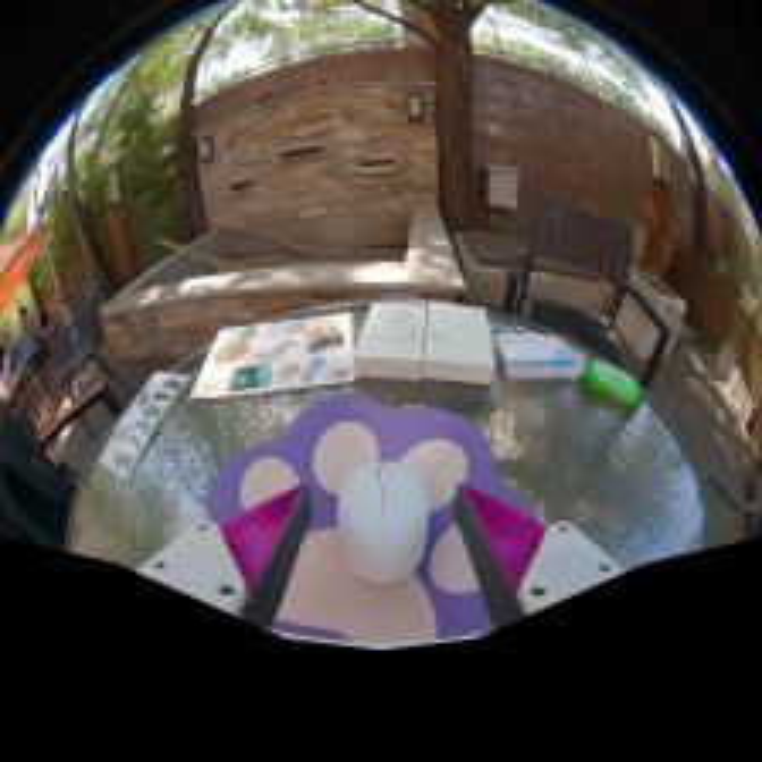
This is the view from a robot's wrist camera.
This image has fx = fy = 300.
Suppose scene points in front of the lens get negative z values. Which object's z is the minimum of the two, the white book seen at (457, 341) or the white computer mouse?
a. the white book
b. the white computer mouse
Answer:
a
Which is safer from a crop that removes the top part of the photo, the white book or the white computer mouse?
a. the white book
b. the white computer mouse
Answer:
b
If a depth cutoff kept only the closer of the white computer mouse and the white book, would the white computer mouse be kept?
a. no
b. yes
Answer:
b
